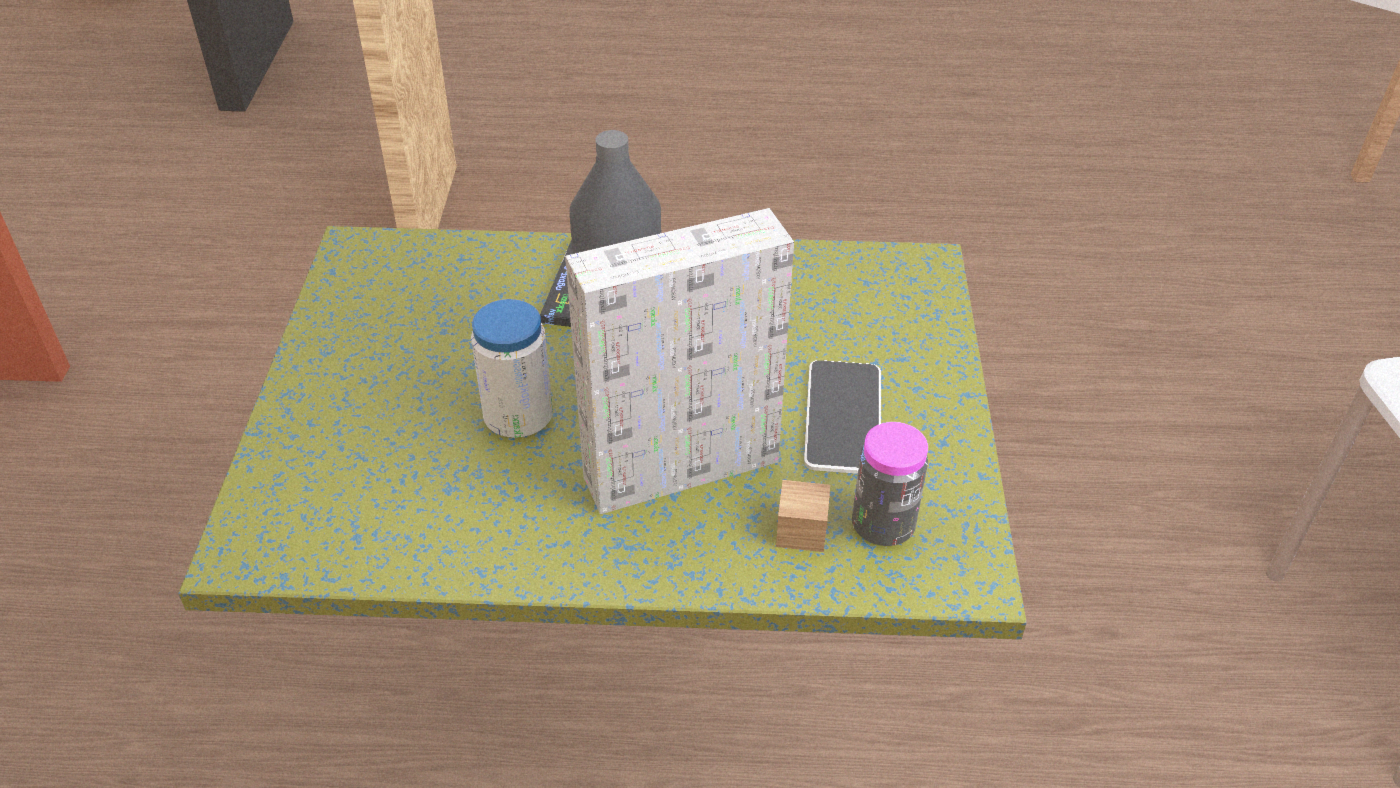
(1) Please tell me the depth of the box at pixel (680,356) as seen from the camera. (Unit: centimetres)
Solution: ~117 centimetres
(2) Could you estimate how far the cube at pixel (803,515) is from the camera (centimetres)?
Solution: ~121 centimetres
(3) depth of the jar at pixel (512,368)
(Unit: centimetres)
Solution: ~127 centimetres
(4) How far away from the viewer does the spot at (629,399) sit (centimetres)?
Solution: ~118 centimetres
